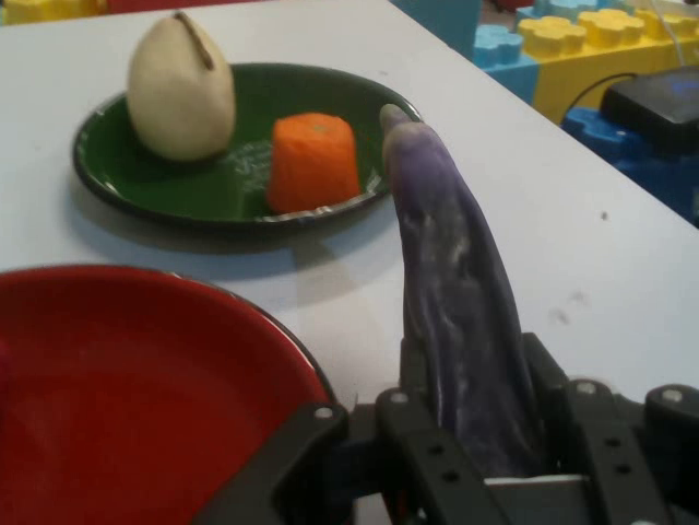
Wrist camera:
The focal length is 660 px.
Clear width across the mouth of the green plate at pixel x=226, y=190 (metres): 0.211
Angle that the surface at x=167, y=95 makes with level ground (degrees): 77
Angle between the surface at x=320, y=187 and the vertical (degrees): 17
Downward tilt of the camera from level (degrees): 37
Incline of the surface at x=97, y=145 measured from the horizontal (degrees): 51
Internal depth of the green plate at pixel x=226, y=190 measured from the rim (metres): 0.030
